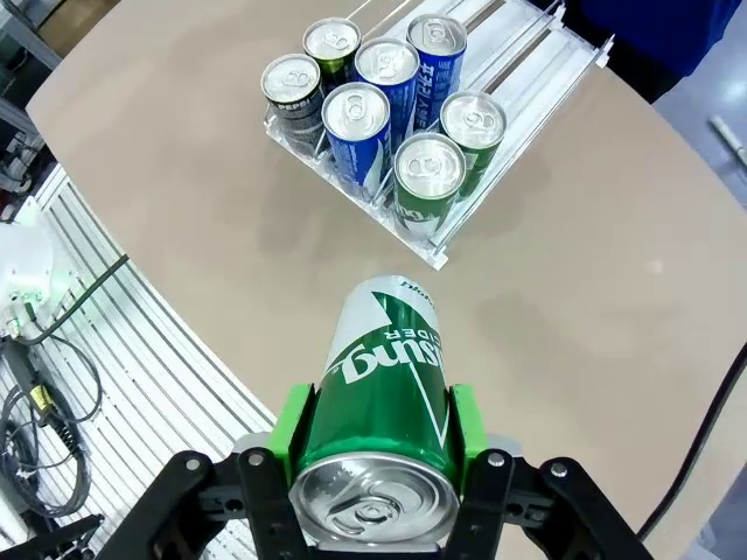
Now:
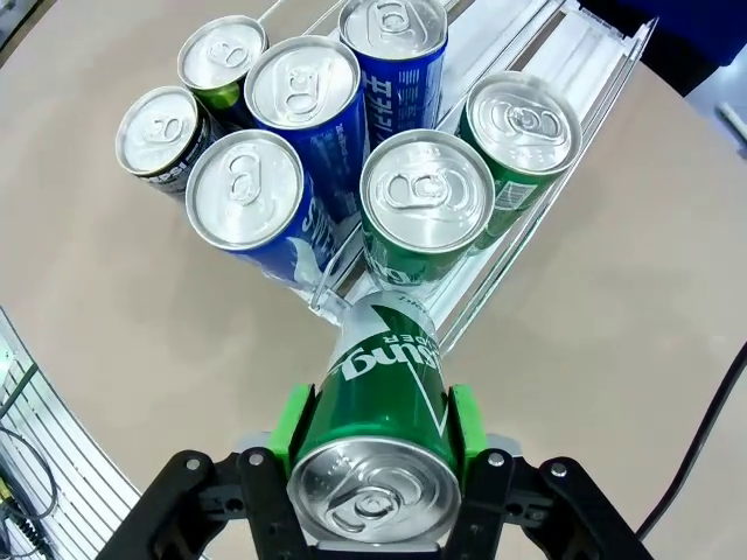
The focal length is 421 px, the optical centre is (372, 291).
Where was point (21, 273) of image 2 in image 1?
[119, 188]
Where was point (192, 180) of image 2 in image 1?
[324, 105]
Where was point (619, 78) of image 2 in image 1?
[586, 79]
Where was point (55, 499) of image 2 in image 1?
[98, 404]
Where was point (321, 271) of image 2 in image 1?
[380, 181]
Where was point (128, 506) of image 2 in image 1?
[174, 403]
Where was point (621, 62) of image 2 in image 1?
[588, 67]
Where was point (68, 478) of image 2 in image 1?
[115, 382]
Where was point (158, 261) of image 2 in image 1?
[250, 179]
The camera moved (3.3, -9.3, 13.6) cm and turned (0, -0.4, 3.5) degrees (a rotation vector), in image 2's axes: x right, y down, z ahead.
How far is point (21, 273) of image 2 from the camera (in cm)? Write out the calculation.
Same point in image 1: (119, 188)
Lens distortion: too large to triangulate
Depth by eye ~ 32.3 cm
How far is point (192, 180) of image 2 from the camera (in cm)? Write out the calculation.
Same point in image 1: (324, 105)
Lens distortion: too large to triangulate
Depth by eye ~ 16.2 cm
